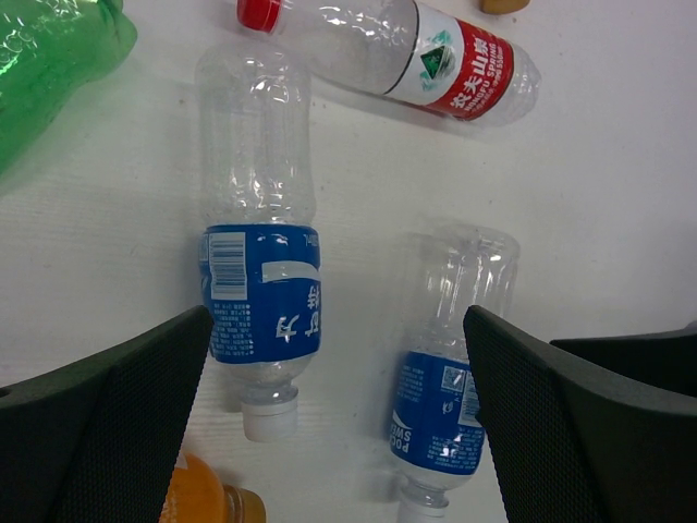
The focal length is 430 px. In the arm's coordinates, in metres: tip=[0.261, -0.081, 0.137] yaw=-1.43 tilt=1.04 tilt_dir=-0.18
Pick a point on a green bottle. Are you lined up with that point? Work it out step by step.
Green bottle: at (59, 44)
Where the gripper would land if it went straight down: (269, 328)
Offset right in the image ≈ -0.096 m
Offset up in the image ≈ 0.124 m
Image right, in the arm's axes = (cos(yaw), sin(yaw)) = (cos(-1.43), sin(-1.43)) = (0.140, -0.990)
Image up, in the arm's axes = (-sin(yaw), cos(yaw)) = (0.990, 0.140)
Move = offset right · image right + offset up · image up = -0.096 · (0.140, -0.990) + 0.124 · (0.990, 0.140) = (0.109, 0.112) m
Target = tip + move = (0.261, -0.081) + (0.109, 0.112) = (0.370, 0.031) m
Length of the move = √(0.109² + 0.112²) = 0.156 m
Lined up (within 0.02 m)? 0.156 ≥ 0.02, so no
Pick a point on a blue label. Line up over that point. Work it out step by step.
Blue label: at (259, 269)
Where the gripper would land if it went straight down: (269, 328)
Offset right in the image ≈ -0.006 m
Offset up in the image ≈ 0.028 m
Image right, in the arm's axes = (cos(yaw), sin(yaw)) = (cos(-1.43), sin(-1.43)) = (0.140, -0.990)
Image up, in the arm's axes = (-sin(yaw), cos(yaw)) = (0.990, 0.140)
Move = offset right · image right + offset up · image up = -0.006 · (0.140, -0.990) + 0.028 · (0.990, 0.140) = (0.027, 0.010) m
Target = tip + move = (0.261, -0.081) + (0.027, 0.010) = (0.288, -0.071) m
Length of the move = √(0.027² + 0.010²) = 0.029 m
Lined up before moving (within 0.02 m)? 0.029 ≥ 0.02, so no
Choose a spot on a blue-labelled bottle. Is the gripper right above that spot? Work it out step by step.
Blue-labelled bottle: at (259, 244)
Where the gripper would land if it went straight down: (269, 328)
Offset right in the image ≈ -0.006 m
Offset up in the image ≈ 0.040 m
Image right, in the arm's axes = (cos(yaw), sin(yaw)) = (cos(-1.43), sin(-1.43)) = (0.140, -0.990)
Image up, in the arm's axes = (-sin(yaw), cos(yaw)) = (0.990, 0.140)
Move = offset right · image right + offset up · image up = -0.006 · (0.140, -0.990) + 0.040 · (0.990, 0.140) = (0.039, 0.012) m
Target = tip + move = (0.261, -0.081) + (0.039, 0.012) = (0.300, -0.069) m
Length of the move = √(0.039² + 0.012²) = 0.041 m
Lined up (within 0.02 m)? 0.041 ≥ 0.02, so no
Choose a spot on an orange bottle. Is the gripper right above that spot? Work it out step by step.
Orange bottle: at (197, 498)
Where the gripper would land if it went straight down: (269, 328)
Offset right in the image ≈ -0.029 m
Offset up in the image ≈ -0.079 m
Image right, in the arm's axes = (cos(yaw), sin(yaw)) = (cos(-1.43), sin(-1.43)) = (0.140, -0.990)
Image up, in the arm's axes = (-sin(yaw), cos(yaw)) = (0.990, 0.140)
Move = offset right · image right + offset up · image up = -0.029 · (0.140, -0.990) + (-0.079) · (0.990, 0.140) = (-0.082, 0.018) m
Target = tip + move = (0.261, -0.081) + (-0.082, 0.018) = (0.179, -0.063) m
Length of the move = √((-0.082)² + 0.018²) = 0.084 m
Lined up (within 0.02 m)? 0.084 ≥ 0.02, so no
